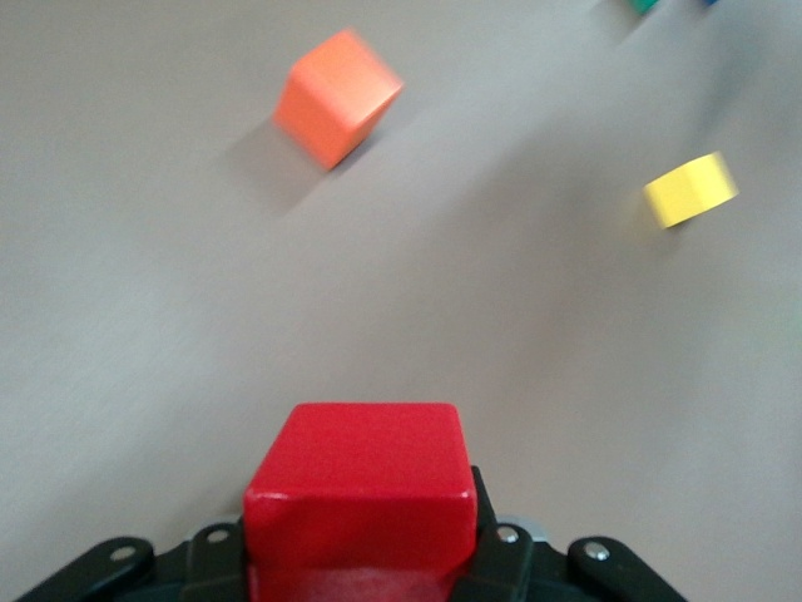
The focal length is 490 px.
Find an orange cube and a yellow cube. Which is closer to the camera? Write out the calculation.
Orange cube: pixel (341, 88), depth ≈ 28.2 cm
Yellow cube: pixel (697, 187), depth ≈ 45.7 cm
Comparison: 28.2 < 45.7
Closer to the camera: orange cube
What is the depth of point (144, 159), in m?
0.262
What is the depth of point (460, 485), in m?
0.104
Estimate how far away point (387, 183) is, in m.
0.335
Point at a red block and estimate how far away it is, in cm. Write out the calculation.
Position in the image: (360, 494)
Endpoints: (244, 501), (476, 501)
Apparent size = 476 - 244 = 232 px
Real size ≈ 5.0 cm
Distance from the camera = focal length · real size / apparent size = 490 · 5.0 / 232 = 10.6 cm
